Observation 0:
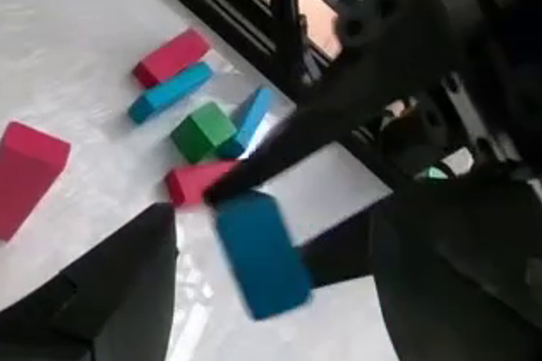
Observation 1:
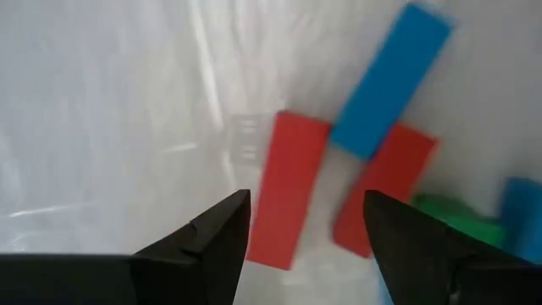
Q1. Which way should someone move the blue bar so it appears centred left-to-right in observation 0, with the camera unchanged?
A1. right

